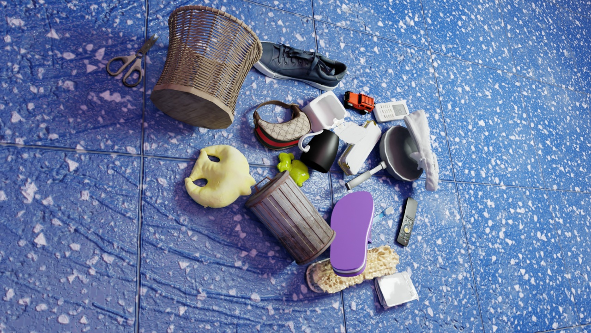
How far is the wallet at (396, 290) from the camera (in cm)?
115.9
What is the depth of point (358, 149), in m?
1.217
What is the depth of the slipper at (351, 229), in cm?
108.1
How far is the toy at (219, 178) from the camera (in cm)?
99.7
